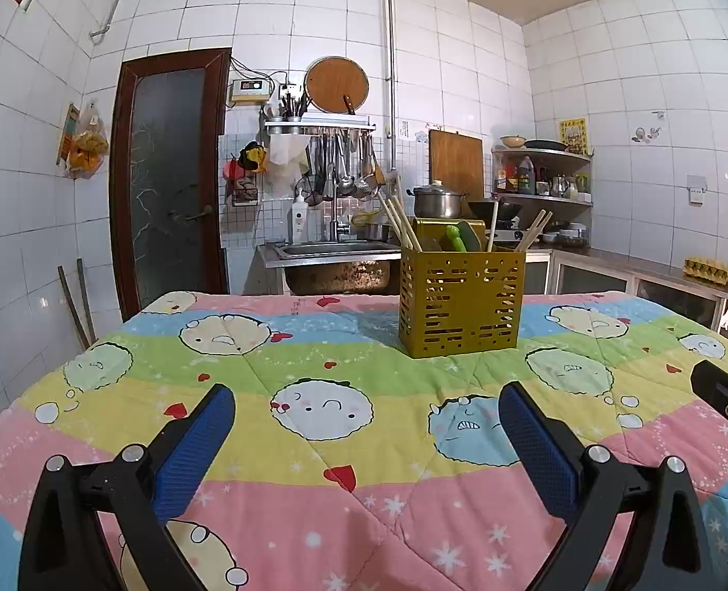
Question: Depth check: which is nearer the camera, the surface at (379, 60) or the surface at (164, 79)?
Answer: The surface at (164, 79).

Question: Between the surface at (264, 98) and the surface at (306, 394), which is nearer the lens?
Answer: The surface at (306, 394).

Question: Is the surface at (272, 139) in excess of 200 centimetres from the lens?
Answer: No.

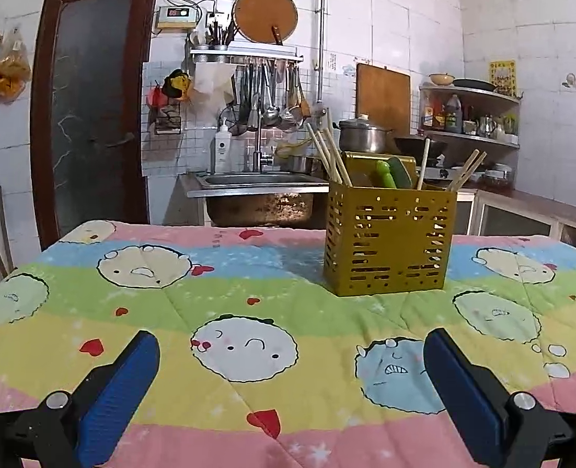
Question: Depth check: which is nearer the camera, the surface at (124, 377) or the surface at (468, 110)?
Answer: The surface at (124, 377).

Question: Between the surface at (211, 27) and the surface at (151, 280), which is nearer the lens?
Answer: The surface at (151, 280).

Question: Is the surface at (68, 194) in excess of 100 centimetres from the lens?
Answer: Yes.

